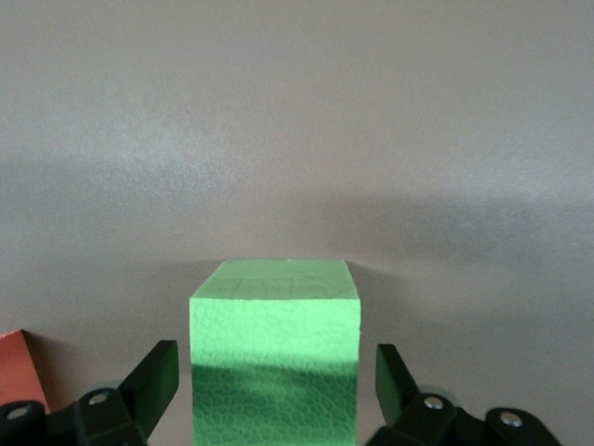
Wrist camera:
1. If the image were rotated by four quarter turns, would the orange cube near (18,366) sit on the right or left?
left
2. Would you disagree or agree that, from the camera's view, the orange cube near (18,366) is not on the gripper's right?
agree
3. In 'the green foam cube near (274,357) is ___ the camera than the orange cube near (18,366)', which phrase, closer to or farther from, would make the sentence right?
closer to
